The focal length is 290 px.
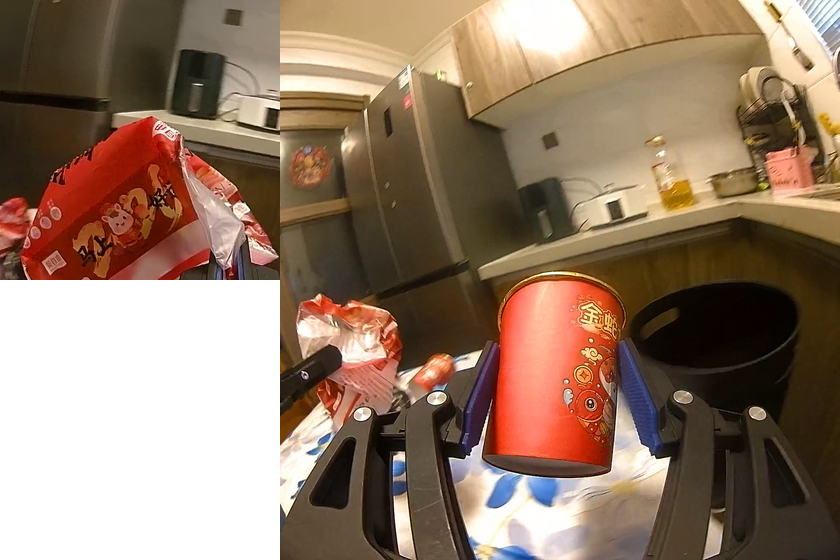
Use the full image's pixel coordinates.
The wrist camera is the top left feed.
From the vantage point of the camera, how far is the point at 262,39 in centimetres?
130.4

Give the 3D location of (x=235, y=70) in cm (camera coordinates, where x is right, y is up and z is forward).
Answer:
(45.8, 35.8, 135.9)

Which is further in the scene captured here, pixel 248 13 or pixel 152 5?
pixel 248 13

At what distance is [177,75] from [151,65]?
4.93 inches

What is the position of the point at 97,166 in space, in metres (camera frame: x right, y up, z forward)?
(-0.022, -0.013, 0.148)

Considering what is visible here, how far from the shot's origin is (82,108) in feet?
3.095

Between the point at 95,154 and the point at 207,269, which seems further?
the point at 95,154

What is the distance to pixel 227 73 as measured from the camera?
4.519ft

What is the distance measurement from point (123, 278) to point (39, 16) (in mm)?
1077

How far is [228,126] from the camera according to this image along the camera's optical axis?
41.34 inches

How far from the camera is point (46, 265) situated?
153mm

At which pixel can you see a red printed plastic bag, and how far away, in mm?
(111, 233), 140 mm

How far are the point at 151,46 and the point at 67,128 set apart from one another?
50.4 cm

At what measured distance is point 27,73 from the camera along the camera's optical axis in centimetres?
102.3

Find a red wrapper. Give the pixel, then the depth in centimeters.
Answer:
[5,223], 34.2 centimeters

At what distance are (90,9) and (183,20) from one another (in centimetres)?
71.8

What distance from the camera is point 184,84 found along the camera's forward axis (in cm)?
122.0

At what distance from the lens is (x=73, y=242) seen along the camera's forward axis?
14.8 centimetres

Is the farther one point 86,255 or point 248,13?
point 248,13

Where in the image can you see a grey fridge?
[69,30]
